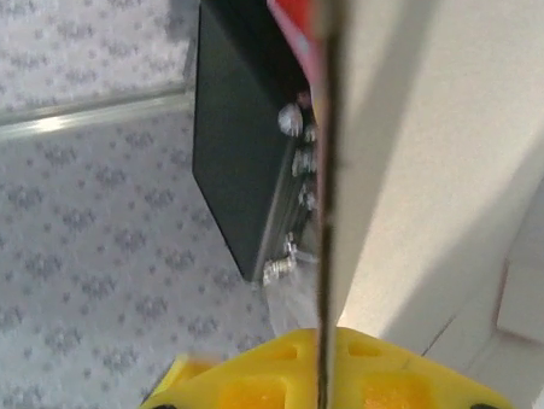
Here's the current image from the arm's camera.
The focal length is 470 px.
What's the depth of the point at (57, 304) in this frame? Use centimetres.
Around 75.3 centimetres.
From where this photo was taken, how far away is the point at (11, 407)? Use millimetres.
Somewhere near 699 millimetres.
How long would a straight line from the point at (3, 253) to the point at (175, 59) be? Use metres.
0.405 metres
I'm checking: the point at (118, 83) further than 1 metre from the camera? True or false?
false
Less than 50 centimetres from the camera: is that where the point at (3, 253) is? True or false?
false
